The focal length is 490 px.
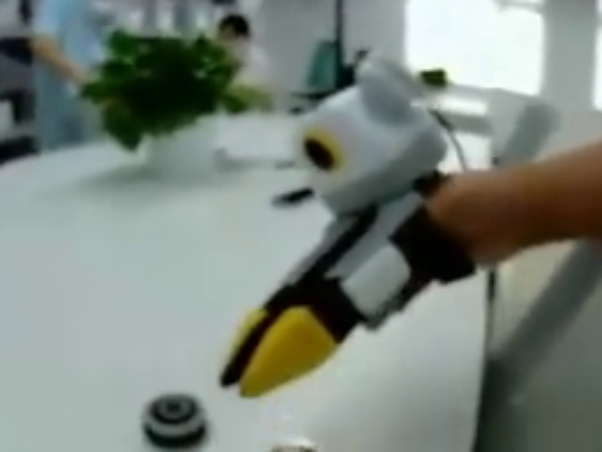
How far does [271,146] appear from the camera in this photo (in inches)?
52.38

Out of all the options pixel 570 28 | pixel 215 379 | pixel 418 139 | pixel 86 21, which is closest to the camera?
pixel 418 139

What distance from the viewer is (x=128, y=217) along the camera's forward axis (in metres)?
0.72

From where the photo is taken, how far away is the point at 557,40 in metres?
4.46

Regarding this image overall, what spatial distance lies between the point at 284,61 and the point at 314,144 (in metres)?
5.51

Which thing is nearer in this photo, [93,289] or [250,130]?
[93,289]

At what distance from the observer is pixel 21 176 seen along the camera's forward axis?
1016mm

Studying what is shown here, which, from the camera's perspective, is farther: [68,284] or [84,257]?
[84,257]

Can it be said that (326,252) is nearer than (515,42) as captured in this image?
Yes

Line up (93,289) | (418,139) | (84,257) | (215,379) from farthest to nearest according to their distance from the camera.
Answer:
1. (84,257)
2. (93,289)
3. (215,379)
4. (418,139)

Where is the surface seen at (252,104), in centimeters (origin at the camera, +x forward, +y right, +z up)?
(93.3, -9.0, 23.6)

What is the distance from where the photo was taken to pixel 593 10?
4214 mm

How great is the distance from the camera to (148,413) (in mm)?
293

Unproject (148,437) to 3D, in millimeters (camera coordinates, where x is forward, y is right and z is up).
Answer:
(286, -97, -136)

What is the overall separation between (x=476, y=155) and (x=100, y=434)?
134.5 cm

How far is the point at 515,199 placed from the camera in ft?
0.92

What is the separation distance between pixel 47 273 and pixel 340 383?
37.4 cm

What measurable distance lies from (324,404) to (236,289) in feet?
0.66

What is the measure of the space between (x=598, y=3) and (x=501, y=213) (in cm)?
554.2

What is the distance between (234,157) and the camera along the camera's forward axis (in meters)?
1.16

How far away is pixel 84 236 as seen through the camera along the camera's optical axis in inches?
25.58

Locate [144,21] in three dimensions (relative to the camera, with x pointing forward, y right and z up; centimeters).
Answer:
(318.8, -107.0, 149.4)

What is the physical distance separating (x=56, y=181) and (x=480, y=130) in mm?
2746
